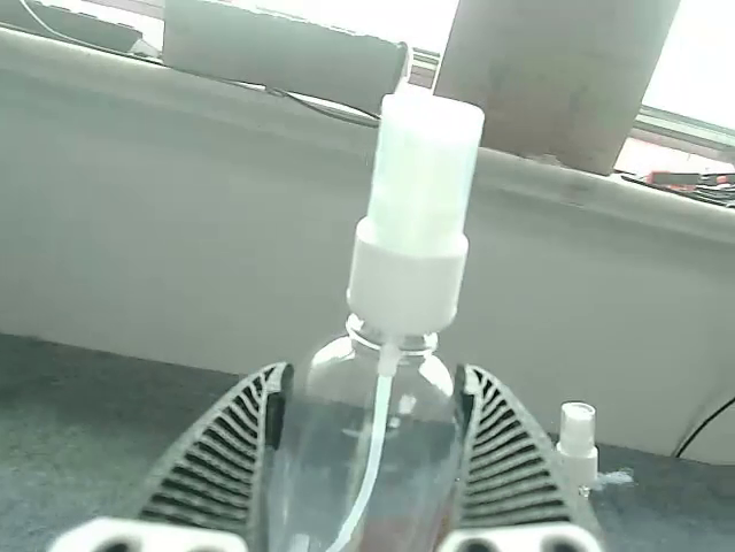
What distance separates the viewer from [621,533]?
436mm

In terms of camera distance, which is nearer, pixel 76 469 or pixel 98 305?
pixel 76 469

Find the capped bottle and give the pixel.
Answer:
(368, 431)

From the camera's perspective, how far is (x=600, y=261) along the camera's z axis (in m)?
0.49

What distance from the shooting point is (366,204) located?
473mm

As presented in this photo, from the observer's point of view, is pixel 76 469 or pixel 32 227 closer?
pixel 76 469

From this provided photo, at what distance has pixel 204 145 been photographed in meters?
0.45

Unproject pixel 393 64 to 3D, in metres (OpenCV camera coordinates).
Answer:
(0.009, -0.163, 0.400)

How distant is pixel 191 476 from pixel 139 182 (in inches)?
16.99

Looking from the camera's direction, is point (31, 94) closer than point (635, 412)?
Yes

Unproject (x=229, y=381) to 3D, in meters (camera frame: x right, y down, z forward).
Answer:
(-0.150, 0.103, 0.512)

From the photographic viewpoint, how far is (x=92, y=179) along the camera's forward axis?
0.46m

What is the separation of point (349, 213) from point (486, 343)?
18.9cm

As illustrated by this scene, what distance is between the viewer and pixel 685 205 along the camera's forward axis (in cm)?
44.9

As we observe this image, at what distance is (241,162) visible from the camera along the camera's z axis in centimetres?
45.8

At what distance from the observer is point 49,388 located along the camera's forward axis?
441 millimetres

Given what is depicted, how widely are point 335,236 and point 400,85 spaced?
14.5 centimetres

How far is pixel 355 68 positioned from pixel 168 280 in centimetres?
25.8
